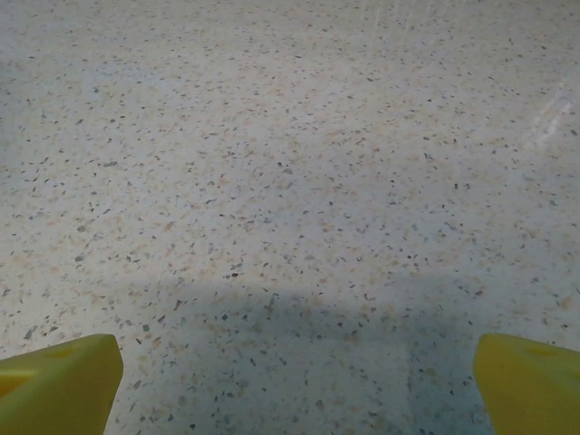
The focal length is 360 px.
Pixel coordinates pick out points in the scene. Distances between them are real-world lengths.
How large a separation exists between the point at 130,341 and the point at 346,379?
0.293 ft

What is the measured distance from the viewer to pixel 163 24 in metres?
0.294

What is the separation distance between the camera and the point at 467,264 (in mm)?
170

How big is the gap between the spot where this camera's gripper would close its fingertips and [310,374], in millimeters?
55

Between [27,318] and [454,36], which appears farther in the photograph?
[454,36]

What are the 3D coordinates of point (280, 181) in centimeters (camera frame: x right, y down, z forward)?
(-0.6, -2.2, 19.7)

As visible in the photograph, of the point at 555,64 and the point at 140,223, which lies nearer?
the point at 140,223

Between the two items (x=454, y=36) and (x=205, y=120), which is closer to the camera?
(x=205, y=120)

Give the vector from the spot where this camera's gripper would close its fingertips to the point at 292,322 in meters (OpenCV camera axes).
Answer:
(-0.001, 0.009, 0.059)

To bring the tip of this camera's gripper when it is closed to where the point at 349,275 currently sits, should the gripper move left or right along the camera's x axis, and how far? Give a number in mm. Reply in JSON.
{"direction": "right", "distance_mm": 26}

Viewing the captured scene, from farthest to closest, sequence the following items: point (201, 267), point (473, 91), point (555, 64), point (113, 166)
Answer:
point (555, 64) > point (473, 91) > point (113, 166) > point (201, 267)

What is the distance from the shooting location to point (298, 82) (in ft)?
0.821

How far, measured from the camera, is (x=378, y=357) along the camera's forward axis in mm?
145

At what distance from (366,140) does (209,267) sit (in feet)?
0.400

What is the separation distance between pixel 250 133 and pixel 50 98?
140 mm

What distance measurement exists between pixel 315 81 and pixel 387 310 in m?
0.171

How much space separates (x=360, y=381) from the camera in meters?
0.139

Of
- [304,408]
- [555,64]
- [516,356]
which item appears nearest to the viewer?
[516,356]

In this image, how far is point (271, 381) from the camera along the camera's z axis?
138 millimetres

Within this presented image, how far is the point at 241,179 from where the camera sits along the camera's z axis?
0.198m

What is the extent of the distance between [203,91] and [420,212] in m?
0.163

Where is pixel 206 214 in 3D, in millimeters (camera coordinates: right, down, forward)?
(-44, -4, 184)

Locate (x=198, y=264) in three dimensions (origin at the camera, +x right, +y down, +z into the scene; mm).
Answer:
(-44, 20, 167)

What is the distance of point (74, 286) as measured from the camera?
159mm

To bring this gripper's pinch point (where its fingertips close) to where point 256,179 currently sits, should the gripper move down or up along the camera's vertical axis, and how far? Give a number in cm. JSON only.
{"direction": "up", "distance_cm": 5.8}

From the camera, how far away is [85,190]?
19.1 centimetres

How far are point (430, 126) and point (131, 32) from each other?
9.62 inches
